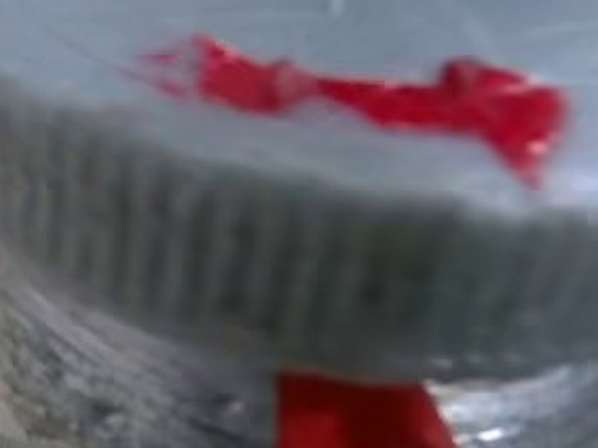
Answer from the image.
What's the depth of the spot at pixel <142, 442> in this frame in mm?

roughly 51 mm

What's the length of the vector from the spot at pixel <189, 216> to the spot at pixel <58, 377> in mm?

roughly 14 mm

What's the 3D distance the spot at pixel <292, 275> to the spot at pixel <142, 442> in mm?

roughly 14 mm

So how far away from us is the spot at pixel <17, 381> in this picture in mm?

roughly 53 mm

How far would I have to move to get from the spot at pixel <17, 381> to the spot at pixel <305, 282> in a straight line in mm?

roughly 21 mm

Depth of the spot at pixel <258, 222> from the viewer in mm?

roughly 47 mm

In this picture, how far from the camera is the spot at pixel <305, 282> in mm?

roughly 49 mm

